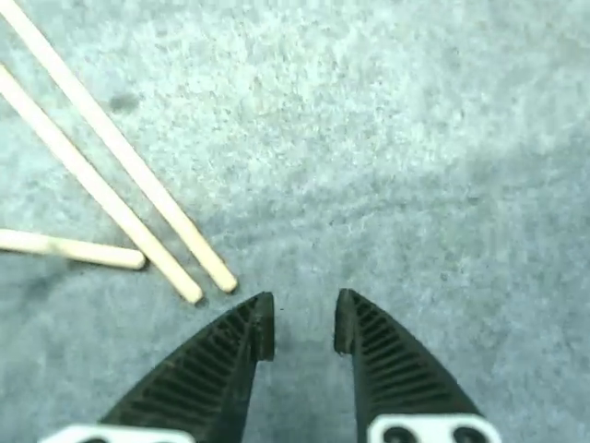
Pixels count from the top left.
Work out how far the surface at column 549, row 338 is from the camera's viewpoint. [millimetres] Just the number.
156
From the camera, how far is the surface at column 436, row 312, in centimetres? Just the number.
14.9
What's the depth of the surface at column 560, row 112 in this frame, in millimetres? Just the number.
159
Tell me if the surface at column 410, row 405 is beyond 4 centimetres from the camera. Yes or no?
Yes
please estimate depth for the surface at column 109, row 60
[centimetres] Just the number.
13.5
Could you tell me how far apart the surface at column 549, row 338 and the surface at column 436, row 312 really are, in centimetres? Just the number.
4.6
